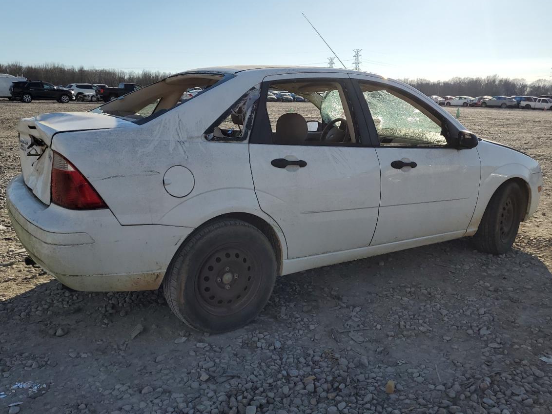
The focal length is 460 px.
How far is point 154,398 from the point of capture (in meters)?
2.45

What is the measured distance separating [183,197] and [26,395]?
4.43 ft

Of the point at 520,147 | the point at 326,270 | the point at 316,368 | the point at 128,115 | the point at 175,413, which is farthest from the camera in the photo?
the point at 520,147

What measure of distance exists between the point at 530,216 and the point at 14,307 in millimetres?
4834

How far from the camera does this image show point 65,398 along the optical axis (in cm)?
241

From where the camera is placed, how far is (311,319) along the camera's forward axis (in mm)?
3366

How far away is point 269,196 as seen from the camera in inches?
118

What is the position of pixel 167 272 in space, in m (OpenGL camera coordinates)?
(-0.68, -0.41, -2.84)

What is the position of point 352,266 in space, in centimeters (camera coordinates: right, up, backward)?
(72, -56, -433)

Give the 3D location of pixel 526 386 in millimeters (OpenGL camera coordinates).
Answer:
(1431, -1024, -2647)

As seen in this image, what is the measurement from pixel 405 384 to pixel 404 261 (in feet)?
6.43

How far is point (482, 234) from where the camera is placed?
4540 mm

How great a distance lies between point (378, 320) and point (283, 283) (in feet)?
2.94

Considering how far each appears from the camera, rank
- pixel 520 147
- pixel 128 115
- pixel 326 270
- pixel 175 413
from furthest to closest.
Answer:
pixel 520 147 → pixel 326 270 → pixel 128 115 → pixel 175 413

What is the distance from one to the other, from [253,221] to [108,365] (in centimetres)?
126

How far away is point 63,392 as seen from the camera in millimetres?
2454

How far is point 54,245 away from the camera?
2.54 meters

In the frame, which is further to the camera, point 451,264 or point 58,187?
point 451,264

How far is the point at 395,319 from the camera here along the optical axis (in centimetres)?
341

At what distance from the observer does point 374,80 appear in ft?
12.3

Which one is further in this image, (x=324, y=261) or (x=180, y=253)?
(x=324, y=261)

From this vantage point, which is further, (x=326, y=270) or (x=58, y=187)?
(x=326, y=270)

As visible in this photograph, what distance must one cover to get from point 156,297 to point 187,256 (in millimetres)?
964
